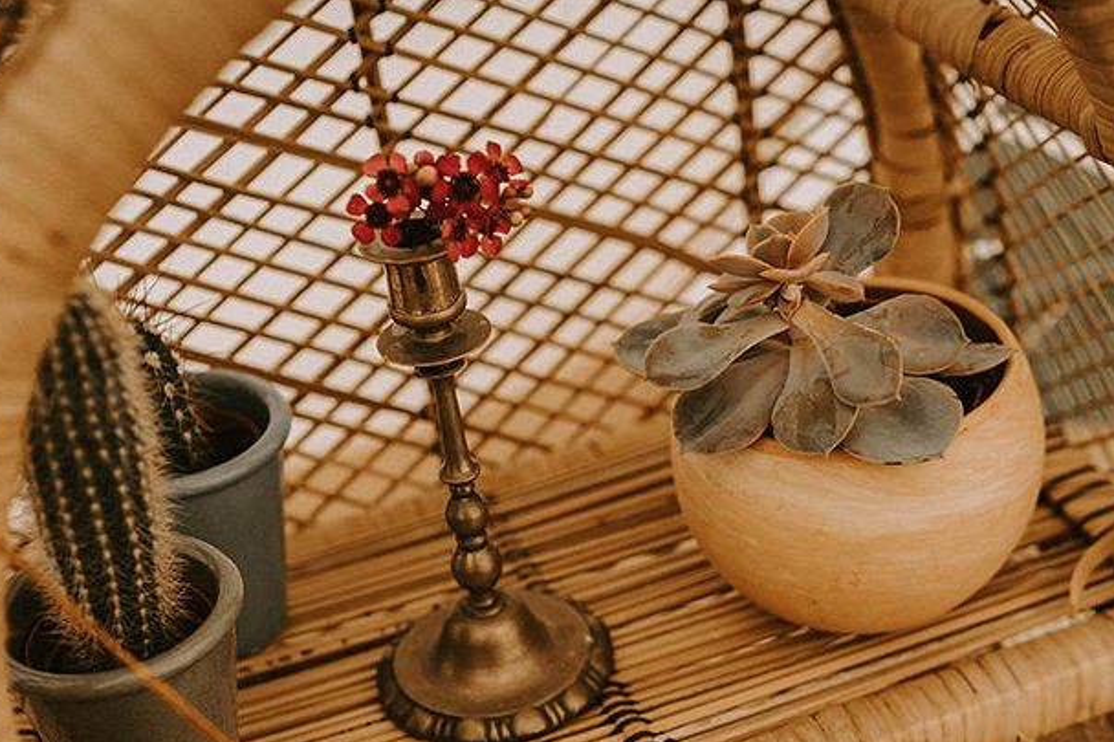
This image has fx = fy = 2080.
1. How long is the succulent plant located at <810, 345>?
approximately 121mm
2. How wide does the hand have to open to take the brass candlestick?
approximately 63mm
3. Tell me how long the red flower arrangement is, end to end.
approximately 53mm
